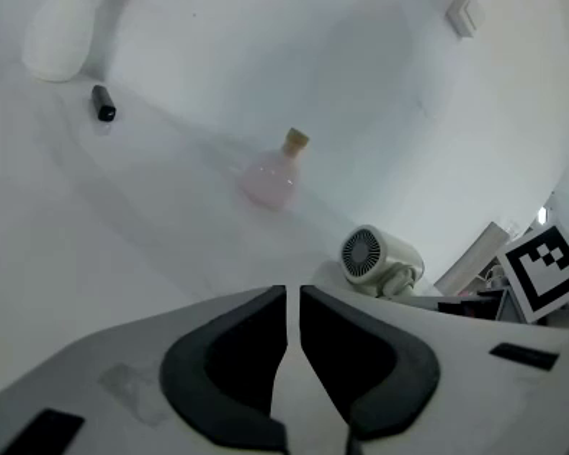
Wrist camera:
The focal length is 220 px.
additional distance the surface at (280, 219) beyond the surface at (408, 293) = 3 in
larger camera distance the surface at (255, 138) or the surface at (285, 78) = the surface at (255, 138)
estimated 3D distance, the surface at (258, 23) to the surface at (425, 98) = 17 in
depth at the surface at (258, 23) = 10 in
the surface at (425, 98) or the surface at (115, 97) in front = the surface at (115, 97)
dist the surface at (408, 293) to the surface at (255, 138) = 14 in
